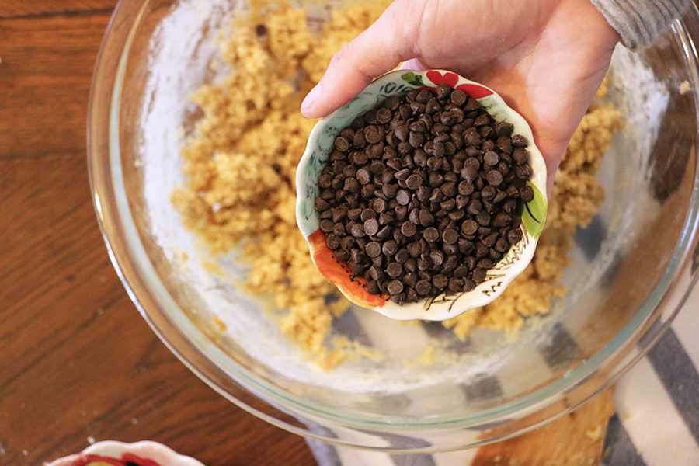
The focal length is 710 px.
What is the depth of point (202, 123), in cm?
33.7
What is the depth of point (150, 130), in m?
0.33
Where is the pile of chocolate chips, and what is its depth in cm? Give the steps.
Pixel: (423, 193)
Endpoints: (347, 266), (504, 122)
Apparent span = sqrt((504 - 347)**2 + (266 - 122)**2) = 213 px
True span ~ 8.8 cm
Depth = focal length * true span / apparent span = 710 * 8.8 / 213 = 29.3 cm
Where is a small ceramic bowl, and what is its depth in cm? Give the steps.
Pixel: (356, 284)
Endpoints: (326, 116), (505, 286)
Apparent span = sqrt((505 - 326)**2 + (286 - 116)**2) = 247 px
True span ~ 10.2 cm
Depth = focal length * true span / apparent span = 710 * 10.2 / 247 = 29.3 cm
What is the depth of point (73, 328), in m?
0.34
